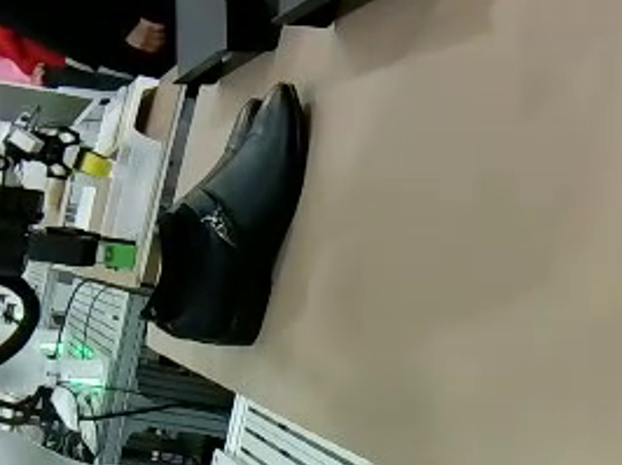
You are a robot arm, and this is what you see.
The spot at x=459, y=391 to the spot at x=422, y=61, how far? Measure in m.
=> 0.282 metres
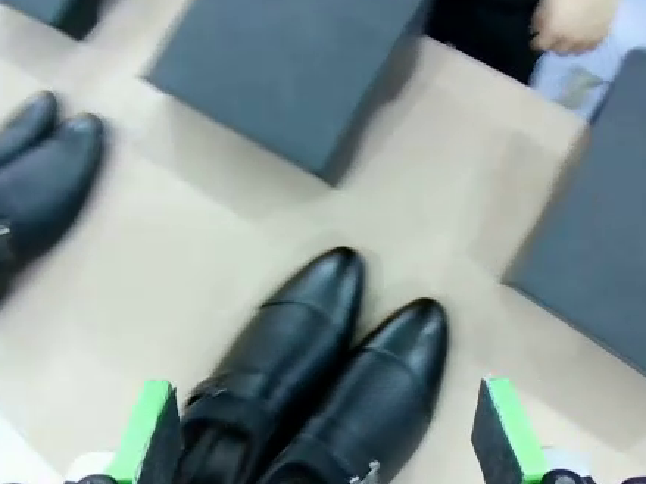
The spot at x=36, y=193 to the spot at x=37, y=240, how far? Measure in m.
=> 0.048 metres
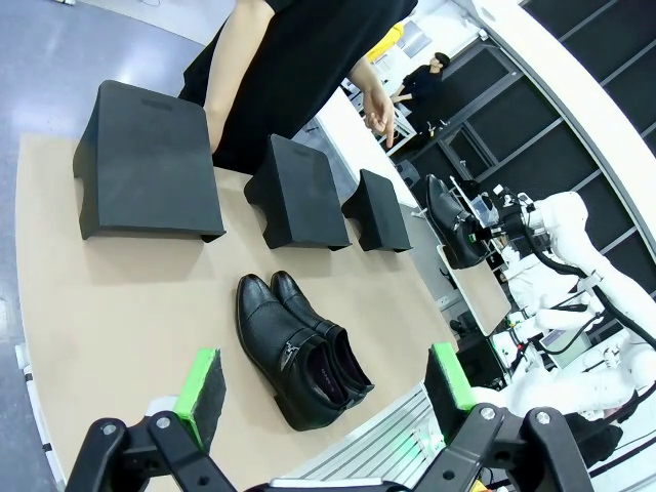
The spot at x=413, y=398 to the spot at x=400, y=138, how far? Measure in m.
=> 3.836 metres
